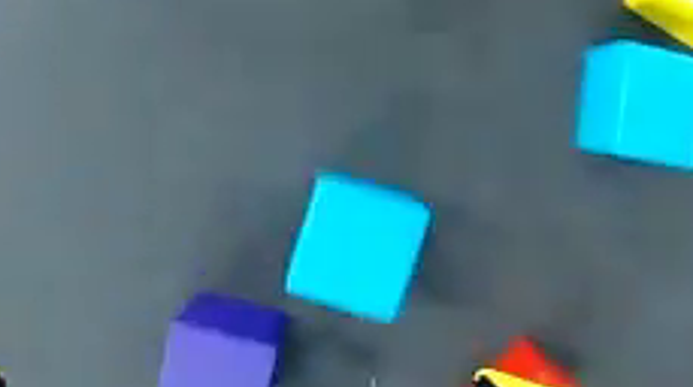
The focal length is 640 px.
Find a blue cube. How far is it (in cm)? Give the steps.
Pixel: (352, 261)
Endpoints: (337, 306), (378, 186)
Apparent size = √((378 − 337)² + (306 − 186)²) = 127 px
True size ≈ 3.2 cm
Distance from the camera = focal length × true size ÷ apparent size = 640 × 3.2 ÷ 127 = 16.1 cm
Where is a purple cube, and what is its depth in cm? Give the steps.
Pixel: (225, 343)
Endpoints: (167, 351), (273, 377)
Apparent size = √((273 − 167)² + (377 − 351)²) = 109 px
True size ≈ 2.9 cm
Distance from the camera = focal length × true size ÷ apparent size = 640 × 2.9 ÷ 109 = 17.0 cm
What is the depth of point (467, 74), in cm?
17.8
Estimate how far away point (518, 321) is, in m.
0.181
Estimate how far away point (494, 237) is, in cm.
18.0
